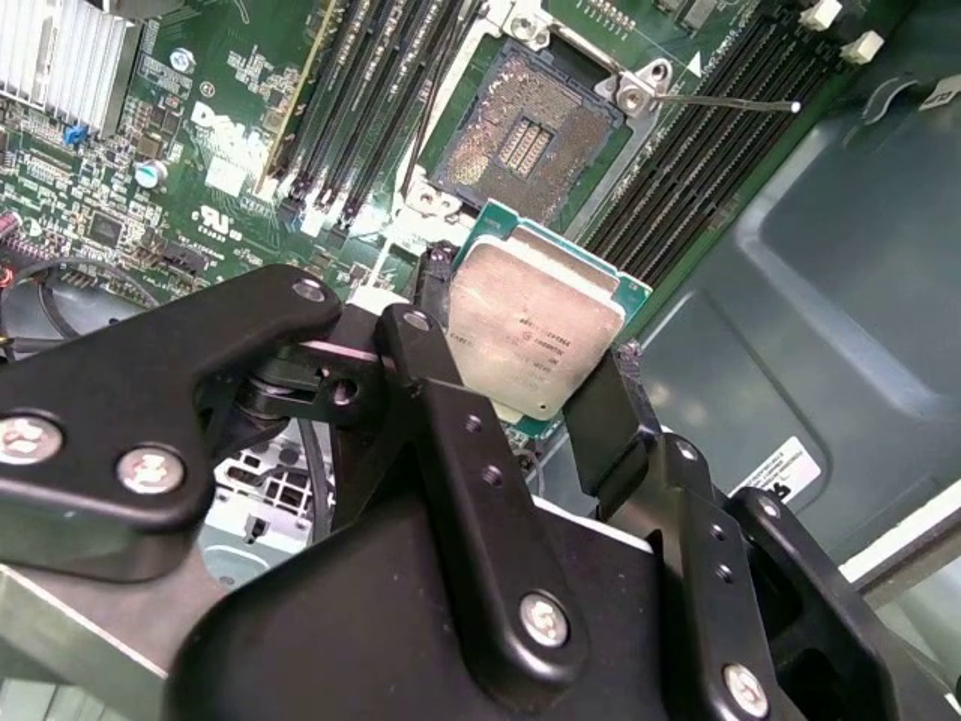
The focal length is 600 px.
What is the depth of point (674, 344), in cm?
24.9
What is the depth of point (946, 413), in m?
0.139
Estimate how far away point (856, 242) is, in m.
0.190
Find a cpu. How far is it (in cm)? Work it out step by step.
Position in the image: (527, 323)
Opposite edges: (450, 281), (597, 364)
Size in the image = √((597 − 450)² + (364 − 281)²) = 169 px
True size ≈ 4.3 cm
Distance from the camera = focal length × true size ÷ size in the image = 600 × 4.3 ÷ 169 = 15.3 cm
